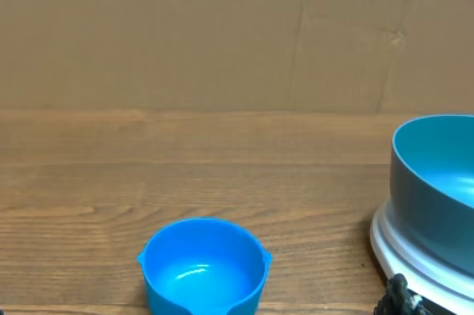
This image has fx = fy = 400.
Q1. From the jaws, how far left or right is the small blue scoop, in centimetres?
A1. Around 0.9 cm right.

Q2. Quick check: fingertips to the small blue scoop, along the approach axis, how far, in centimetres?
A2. That'd be 18.2 cm.

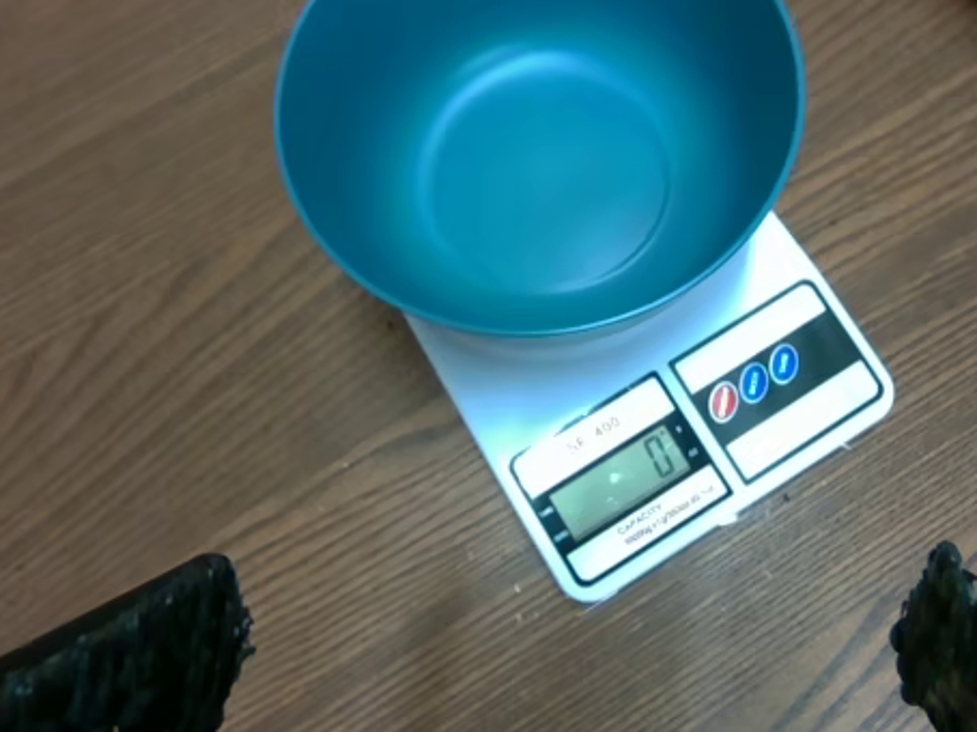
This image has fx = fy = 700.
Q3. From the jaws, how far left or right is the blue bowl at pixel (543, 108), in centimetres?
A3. Around 1.8 cm left.

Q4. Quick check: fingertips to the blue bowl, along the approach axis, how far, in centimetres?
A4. That'd be 23.1 cm.

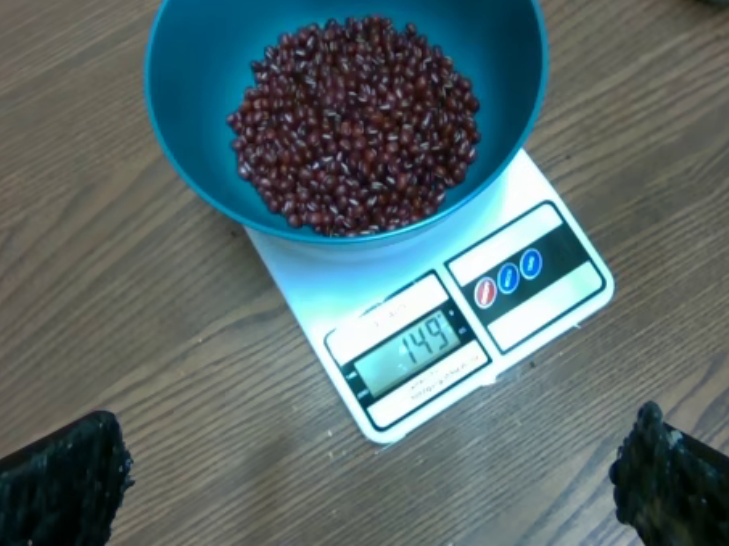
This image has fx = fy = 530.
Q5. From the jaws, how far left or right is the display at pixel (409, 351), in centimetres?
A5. Around 1.4 cm right.

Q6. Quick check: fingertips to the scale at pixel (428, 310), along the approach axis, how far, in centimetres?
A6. That'd be 15.8 cm.

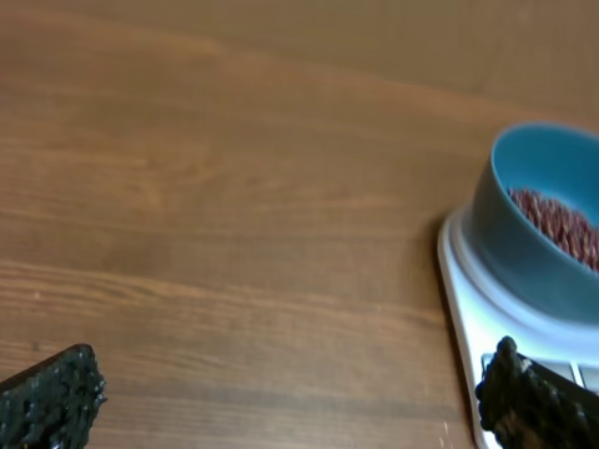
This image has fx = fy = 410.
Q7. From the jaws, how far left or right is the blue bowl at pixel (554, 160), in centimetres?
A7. Around 21.7 cm right.

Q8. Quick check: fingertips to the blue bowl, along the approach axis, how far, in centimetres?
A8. That'd be 26.2 cm.

